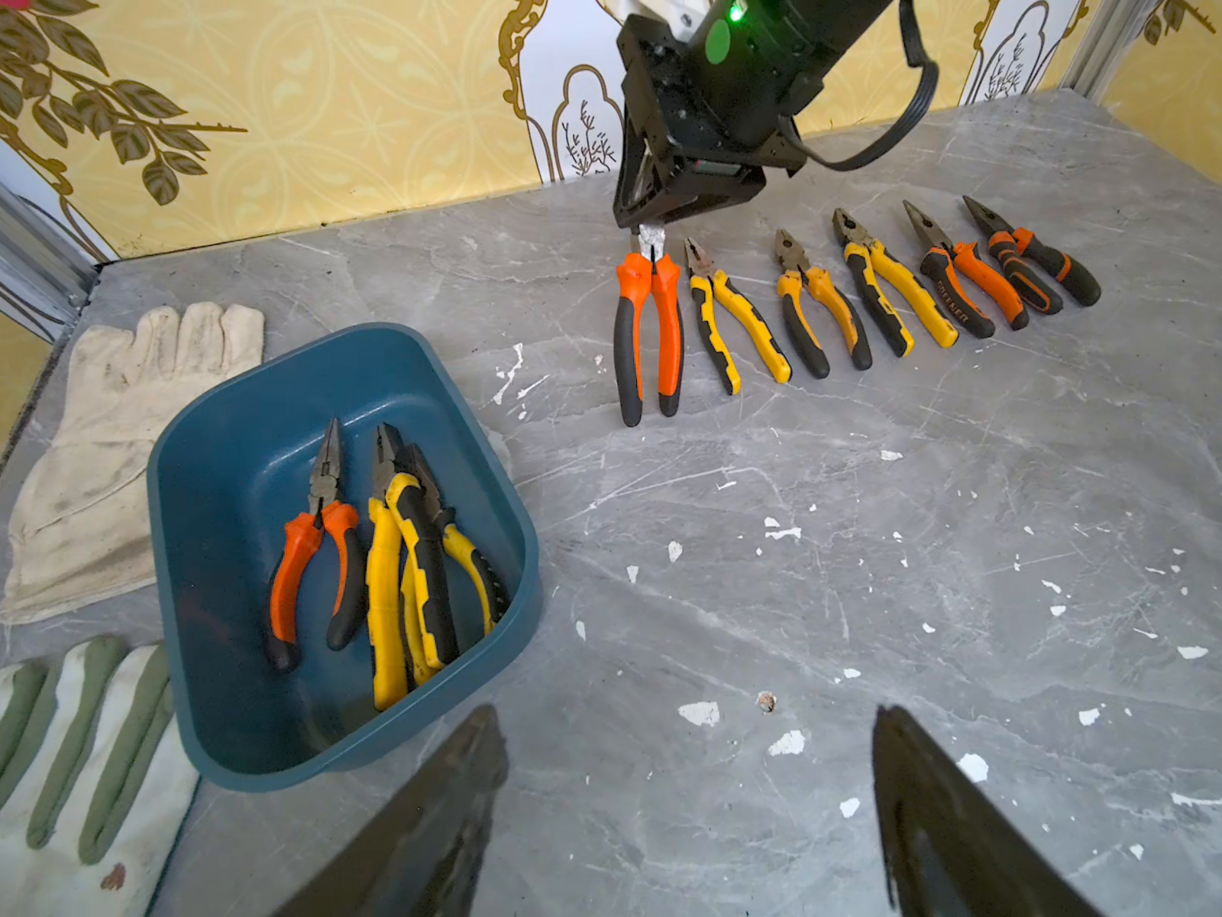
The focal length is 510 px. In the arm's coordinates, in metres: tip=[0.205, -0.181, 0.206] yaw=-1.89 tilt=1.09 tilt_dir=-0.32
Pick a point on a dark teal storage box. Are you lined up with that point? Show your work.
Dark teal storage box: at (180, 444)
Where the gripper would land if lowered vertically: (678, 797)
Offset right in the image ≈ -0.303 m
Offset up in the image ≈ 0.165 m
Image right, in the arm's axes = (cos(yaw), sin(yaw)) = (cos(-1.89), sin(-1.89)) = (-0.314, -0.949)
Image up, in the arm's axes = (-sin(yaw), cos(yaw)) = (0.949, -0.314)
Move = offset right · image right + offset up · image up = -0.303 · (-0.314, -0.949) + 0.165 · (0.949, -0.314) = (0.252, 0.236) m
New position = tip + move = (0.205, -0.181) + (0.252, 0.236) = (0.457, 0.055) m
Length of the move = √(0.252² + 0.236²) = 0.345 m
Lined up (within 0.02 m)? 0.345 ≥ 0.02, so no
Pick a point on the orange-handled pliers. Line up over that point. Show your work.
Orange-handled pliers: at (669, 334)
Where the gripper would land if lowered vertically: (678, 797)
Offset right in the image ≈ -0.007 m
Offset up in the image ≈ 0.244 m
Image right, in the arm's axes = (cos(yaw), sin(yaw)) = (cos(-1.89), sin(-1.89)) = (-0.314, -0.949)
Image up, in the arm's axes = (-sin(yaw), cos(yaw)) = (0.949, -0.314)
Move = offset right · image right + offset up · image up = -0.007 · (-0.314, -0.949) + 0.244 · (0.949, -0.314) = (0.234, -0.070) m
New position = tip + move = (0.205, -0.181) + (0.234, -0.070) = (0.439, -0.251) m
Length of the move = √(0.234² + (-0.070)²) = 0.244 m
Lined up already (within 0.02 m)? 0.244 ≥ 0.02, so no
